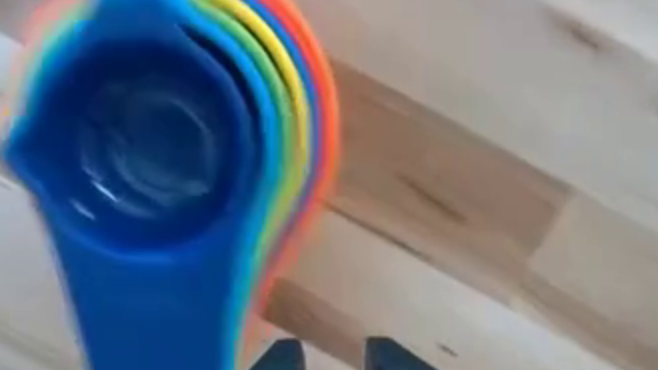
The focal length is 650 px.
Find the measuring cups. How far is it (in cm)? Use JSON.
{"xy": [157, 133], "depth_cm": 15.9}
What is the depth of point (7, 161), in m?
0.153
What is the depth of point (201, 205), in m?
0.157
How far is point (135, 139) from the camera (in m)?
0.160
